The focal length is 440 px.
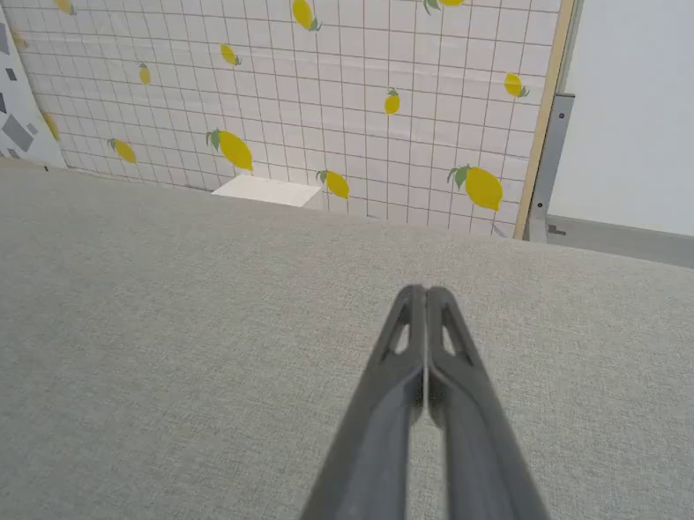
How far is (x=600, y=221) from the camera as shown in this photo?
988 mm

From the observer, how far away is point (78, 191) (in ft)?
1.751

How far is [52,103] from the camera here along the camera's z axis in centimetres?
119.1

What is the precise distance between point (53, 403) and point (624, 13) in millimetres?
1023

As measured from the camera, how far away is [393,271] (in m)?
0.369

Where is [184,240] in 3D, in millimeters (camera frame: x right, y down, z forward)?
(-145, -18, 420)

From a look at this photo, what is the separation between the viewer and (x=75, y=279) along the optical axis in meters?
0.371

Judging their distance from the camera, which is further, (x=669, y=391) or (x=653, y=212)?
(x=653, y=212)

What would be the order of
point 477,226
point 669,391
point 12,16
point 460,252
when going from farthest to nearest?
1. point 12,16
2. point 477,226
3. point 460,252
4. point 669,391

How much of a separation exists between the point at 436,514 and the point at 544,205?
3.070ft

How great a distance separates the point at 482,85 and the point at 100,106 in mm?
924

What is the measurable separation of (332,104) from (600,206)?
66.6cm

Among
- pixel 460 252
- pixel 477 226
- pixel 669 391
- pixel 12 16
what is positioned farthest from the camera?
pixel 12 16

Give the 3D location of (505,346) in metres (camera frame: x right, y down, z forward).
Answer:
(0.109, 0.060, 0.286)

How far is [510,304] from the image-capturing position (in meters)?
0.326

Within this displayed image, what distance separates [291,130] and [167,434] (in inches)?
32.13

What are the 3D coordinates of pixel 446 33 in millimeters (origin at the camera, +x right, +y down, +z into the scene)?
(177, -404, 748)

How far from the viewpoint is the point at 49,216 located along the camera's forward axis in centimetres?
46.9

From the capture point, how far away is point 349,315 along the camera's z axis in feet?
1.057

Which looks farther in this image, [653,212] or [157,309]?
[653,212]

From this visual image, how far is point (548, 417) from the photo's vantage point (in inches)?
9.39

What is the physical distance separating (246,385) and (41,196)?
39.7 centimetres

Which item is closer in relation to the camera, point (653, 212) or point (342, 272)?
point (342, 272)
